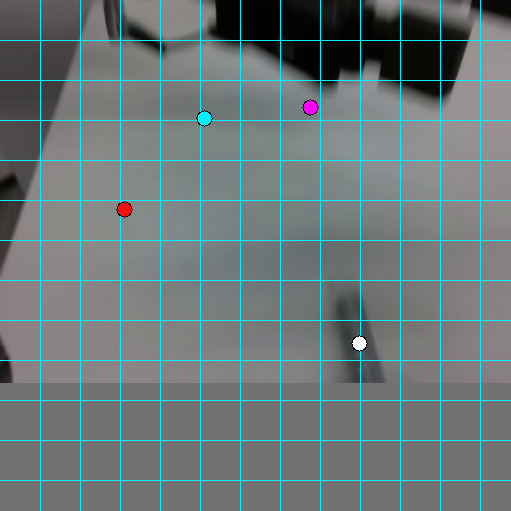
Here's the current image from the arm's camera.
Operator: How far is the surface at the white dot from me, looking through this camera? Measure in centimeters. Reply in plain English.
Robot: Relative to the camera, the surface at the white dot sits at a depth of 23.8 cm.
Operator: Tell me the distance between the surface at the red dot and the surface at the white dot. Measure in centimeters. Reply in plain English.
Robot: Going straight from the surface at the red dot to the surface at the white dot covers 16.6 cm.
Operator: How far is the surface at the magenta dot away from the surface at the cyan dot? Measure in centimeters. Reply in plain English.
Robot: The distance from the surface at the magenta dot to the surface at the cyan dot is 8.4 cm.
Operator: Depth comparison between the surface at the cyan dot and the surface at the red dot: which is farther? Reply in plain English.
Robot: Measured from the camera, the farther of the surface at the cyan dot and the surface at the red dot is the surface at the cyan dot.
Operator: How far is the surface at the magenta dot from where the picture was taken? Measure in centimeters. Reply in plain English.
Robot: The image puts the surface at the magenta dot at a depth of 38.2 cm.
